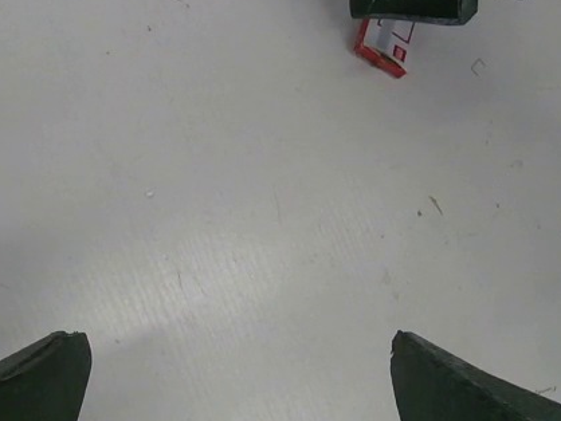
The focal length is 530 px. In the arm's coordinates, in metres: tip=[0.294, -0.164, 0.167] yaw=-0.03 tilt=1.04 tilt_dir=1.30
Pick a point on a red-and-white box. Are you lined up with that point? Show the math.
Red-and-white box: at (383, 44)
Where the gripper would land, going straight down: (140, 340)
Offset right in the picture ≈ 0.155 m
Offset up in the picture ≈ 0.197 m
Picture right, in the arm's axes = (cos(yaw), sin(yaw)) = (cos(-0.03), sin(-0.03)) = (1.000, -0.030)
Picture up, in the arm's axes = (-sin(yaw), cos(yaw)) = (0.030, 1.000)
Move = offset right × picture right + offset up × picture up = 0.155 × (1.000, -0.030) + 0.197 × (0.030, 1.000) = (0.161, 0.192) m
Goal = tip + move = (0.294, -0.164) + (0.161, 0.192) = (0.455, 0.028) m
Distance to move = √(0.161² + 0.192²) = 0.251 m
Lined up (within 0.02 m)? 0.251 ≥ 0.02, so no
